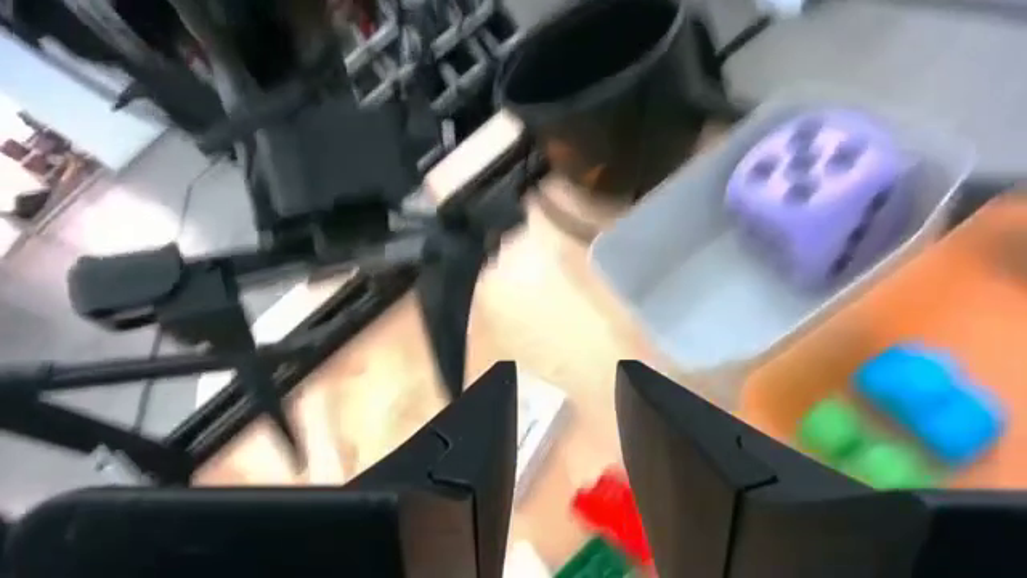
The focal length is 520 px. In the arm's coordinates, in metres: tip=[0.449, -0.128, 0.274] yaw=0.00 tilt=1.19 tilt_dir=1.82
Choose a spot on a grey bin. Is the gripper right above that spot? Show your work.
Grey bin: at (706, 323)
Where the gripper would land: below the picture
Offset right in the picture ≈ 0.004 m
Offset up in the picture ≈ 0.188 m
Picture right, in the arm's axes = (cos(yaw), sin(yaw)) = (cos(0.00), sin(0.00)) = (1.000, 0.000)
Picture up, in the arm's axes = (-sin(yaw), cos(yaw)) = (0.000, 1.000)
Move = offset right × picture right + offset up × picture up = 0.004 × (1.000, 0.000) + 0.188 × (0.000, 1.000) = (0.004, 0.188) m
Goal = tip + move = (0.449, -0.128) + (0.004, 0.188) = (0.453, 0.060) m
Distance to move = √(0.004² + 0.188²) = 0.188 m
Lined up (within 0.02 m)? 0.188 ≥ 0.02, so no
